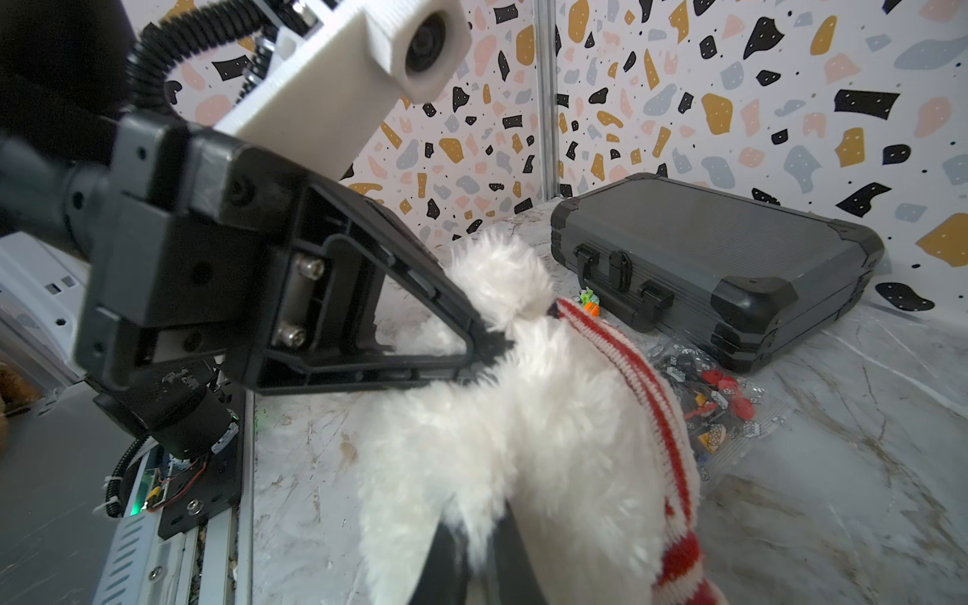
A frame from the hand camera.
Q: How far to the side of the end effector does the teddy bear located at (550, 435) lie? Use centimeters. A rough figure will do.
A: Right 2 centimeters.
